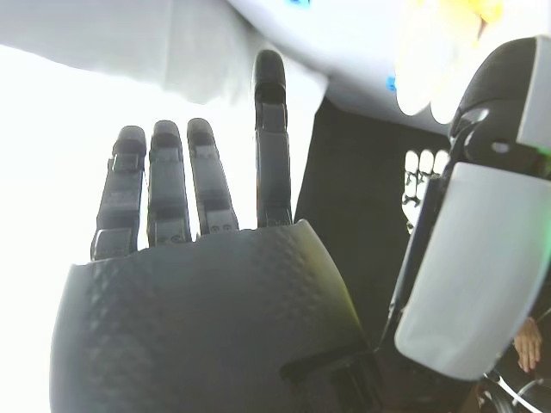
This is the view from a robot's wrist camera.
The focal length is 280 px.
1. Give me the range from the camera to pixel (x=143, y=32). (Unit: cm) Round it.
27 centimetres.
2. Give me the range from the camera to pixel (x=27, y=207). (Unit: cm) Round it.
25 centimetres.
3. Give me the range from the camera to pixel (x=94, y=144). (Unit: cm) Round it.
28 centimetres.
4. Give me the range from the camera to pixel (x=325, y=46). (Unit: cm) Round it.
37 centimetres.
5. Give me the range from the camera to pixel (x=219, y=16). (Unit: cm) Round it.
34 centimetres.
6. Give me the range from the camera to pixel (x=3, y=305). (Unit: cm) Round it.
26 centimetres.
